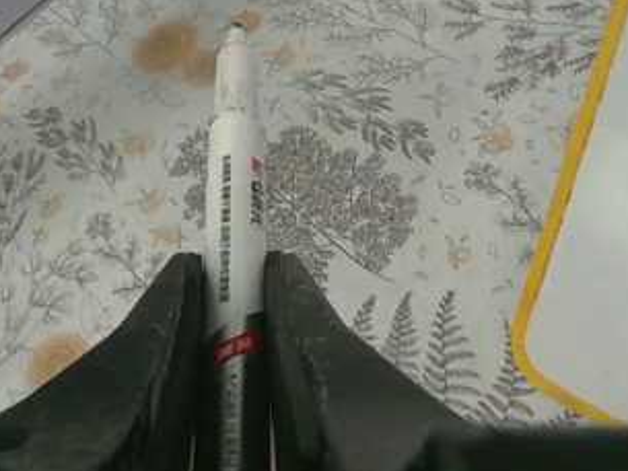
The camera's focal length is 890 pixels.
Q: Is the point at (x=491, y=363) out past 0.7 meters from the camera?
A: Nope
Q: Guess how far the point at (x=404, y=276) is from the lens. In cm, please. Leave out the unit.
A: 44
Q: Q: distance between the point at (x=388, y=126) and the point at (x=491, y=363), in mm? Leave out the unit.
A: 144
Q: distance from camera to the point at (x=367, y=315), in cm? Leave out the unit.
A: 43
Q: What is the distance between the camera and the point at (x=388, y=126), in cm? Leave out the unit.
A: 48
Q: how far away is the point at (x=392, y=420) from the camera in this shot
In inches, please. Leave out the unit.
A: 3
